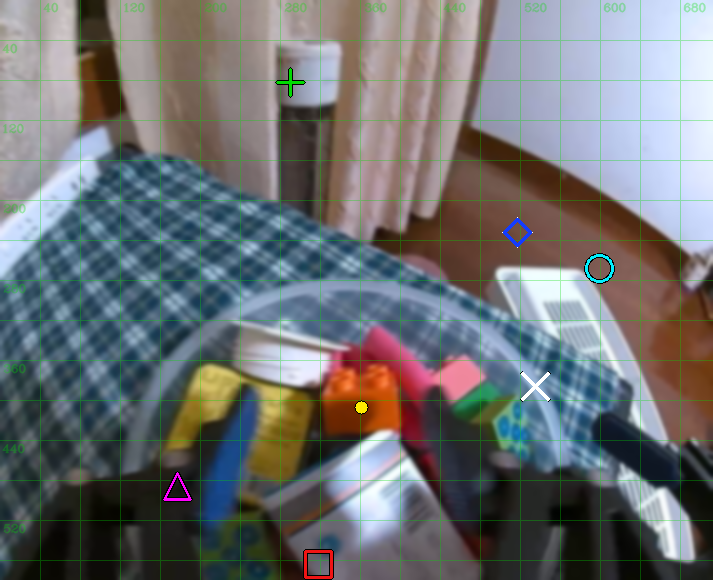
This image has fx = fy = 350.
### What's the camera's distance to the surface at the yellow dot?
~14.0 cm

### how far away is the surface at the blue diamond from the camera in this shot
~163.8 cm

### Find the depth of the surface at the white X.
~17.6 cm

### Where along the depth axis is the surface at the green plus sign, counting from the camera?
~43.6 cm

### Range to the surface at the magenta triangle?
~6.5 cm

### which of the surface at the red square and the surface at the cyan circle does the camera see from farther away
the surface at the cyan circle

